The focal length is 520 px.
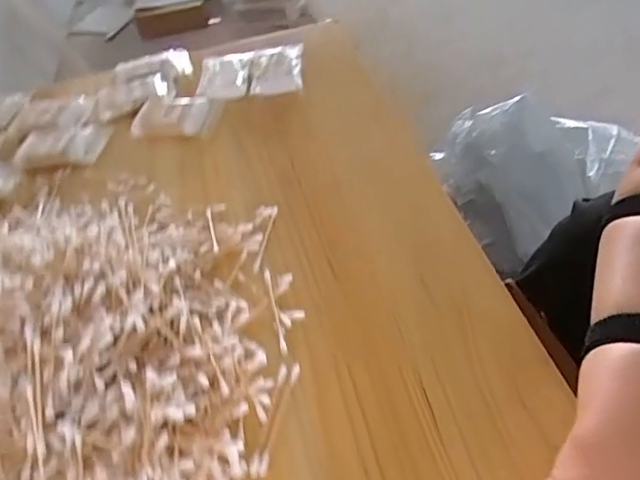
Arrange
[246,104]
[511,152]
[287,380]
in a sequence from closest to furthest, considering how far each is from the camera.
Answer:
[287,380] < [246,104] < [511,152]

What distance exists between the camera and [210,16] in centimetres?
180.4

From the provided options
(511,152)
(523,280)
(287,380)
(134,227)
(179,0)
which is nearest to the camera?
(287,380)

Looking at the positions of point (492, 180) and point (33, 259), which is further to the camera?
point (492, 180)

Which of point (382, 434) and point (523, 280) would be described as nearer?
point (382, 434)

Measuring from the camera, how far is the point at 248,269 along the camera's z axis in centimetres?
42.5

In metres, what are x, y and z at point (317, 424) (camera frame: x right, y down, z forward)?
(-0.001, 0.123, 0.345)

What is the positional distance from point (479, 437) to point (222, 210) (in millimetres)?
289

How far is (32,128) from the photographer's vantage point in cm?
59.5

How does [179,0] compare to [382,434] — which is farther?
[179,0]

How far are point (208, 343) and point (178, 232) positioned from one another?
0.396ft

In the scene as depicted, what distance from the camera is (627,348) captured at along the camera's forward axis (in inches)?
10.72

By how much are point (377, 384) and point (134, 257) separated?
202 mm

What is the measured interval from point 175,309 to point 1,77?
131.0cm

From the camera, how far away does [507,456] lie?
351mm

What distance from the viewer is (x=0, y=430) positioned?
0.33 m

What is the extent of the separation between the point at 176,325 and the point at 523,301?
33.8 cm

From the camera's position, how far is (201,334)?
0.37m

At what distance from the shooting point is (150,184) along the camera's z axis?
51.1 cm

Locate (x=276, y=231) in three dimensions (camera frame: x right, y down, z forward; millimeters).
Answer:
(-38, -8, 457)

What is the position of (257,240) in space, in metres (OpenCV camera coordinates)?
(-0.053, 0.000, 0.439)

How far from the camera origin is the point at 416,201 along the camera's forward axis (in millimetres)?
532

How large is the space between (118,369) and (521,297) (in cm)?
37.9
